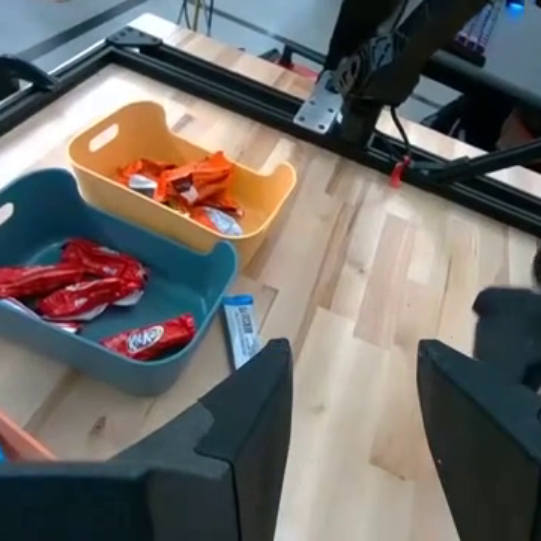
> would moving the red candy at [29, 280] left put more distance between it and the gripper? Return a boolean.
true
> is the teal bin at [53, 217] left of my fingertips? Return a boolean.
true
